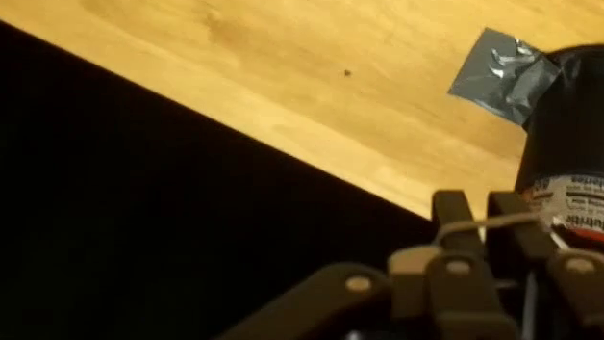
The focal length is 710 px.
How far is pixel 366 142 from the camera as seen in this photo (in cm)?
51.6

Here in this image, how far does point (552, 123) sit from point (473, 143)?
4.62 inches

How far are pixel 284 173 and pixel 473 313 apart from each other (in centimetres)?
70.8

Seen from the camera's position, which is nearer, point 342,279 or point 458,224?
point 342,279

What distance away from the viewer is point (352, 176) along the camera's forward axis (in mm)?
572

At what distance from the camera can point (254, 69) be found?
1.577 ft

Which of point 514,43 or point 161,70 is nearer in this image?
point 514,43

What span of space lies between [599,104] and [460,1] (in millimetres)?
86

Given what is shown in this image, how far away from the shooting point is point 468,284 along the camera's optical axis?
0.12m

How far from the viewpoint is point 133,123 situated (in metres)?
0.79

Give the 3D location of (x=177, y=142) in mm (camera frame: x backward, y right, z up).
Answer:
(-796, -138, 32)

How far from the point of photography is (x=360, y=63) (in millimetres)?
431

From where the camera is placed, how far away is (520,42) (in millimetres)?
361

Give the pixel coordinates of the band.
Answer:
(497,222)

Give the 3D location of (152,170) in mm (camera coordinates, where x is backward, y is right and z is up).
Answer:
(-776, -160, 1)

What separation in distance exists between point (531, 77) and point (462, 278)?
276mm

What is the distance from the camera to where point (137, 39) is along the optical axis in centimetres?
49.9

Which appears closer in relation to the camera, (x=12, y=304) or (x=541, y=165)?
(x=541, y=165)
